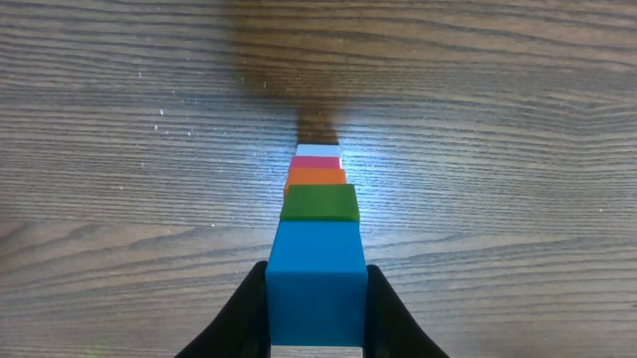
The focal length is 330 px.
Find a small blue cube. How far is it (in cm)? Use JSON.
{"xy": [315, 271], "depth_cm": 8.1}
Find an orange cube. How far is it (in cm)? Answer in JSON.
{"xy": [302, 175], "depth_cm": 13.9}
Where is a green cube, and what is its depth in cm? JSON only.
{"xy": [323, 203], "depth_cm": 11.3}
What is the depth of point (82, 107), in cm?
19.4
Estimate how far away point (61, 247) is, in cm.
23.3
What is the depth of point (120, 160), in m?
0.207
